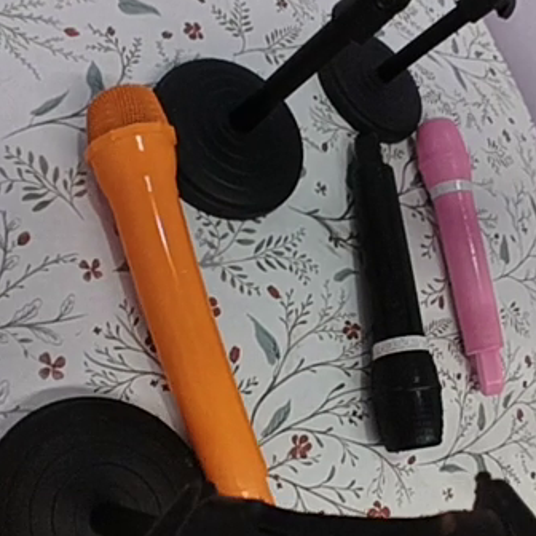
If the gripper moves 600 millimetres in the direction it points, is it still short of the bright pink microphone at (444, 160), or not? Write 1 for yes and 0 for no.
0
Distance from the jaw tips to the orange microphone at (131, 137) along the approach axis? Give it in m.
Something like 0.183 metres.
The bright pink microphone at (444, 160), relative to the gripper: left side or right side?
I'm going with right.
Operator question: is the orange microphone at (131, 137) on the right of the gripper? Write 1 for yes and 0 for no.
0
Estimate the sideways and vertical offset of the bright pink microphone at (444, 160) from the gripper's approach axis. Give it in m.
Move the gripper 0.083 metres right and 0.048 metres down.
